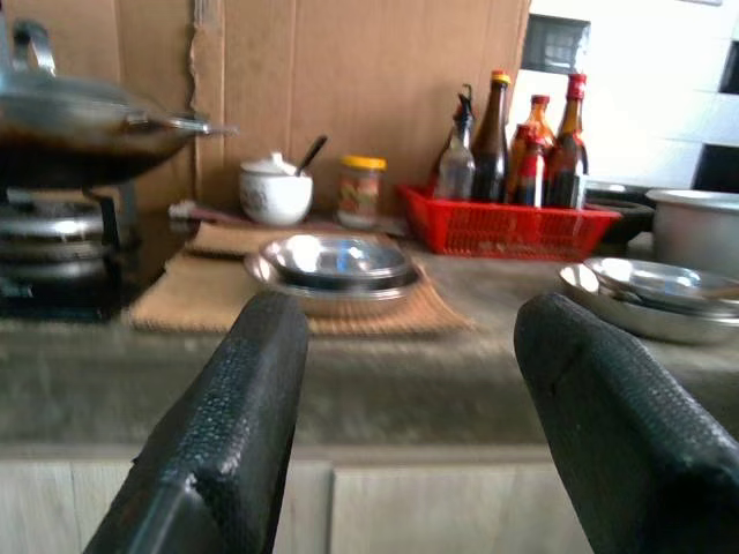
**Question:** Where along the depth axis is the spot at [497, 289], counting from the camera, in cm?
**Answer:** around 54.1 cm

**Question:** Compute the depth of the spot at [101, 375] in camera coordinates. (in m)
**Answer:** around 0.319 m

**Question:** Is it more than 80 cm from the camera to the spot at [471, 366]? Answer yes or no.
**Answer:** no

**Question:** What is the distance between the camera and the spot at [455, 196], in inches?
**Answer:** around 27.2 in

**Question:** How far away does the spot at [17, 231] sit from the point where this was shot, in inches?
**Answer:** around 19.6 in

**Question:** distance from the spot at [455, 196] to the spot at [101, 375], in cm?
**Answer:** around 51.5 cm

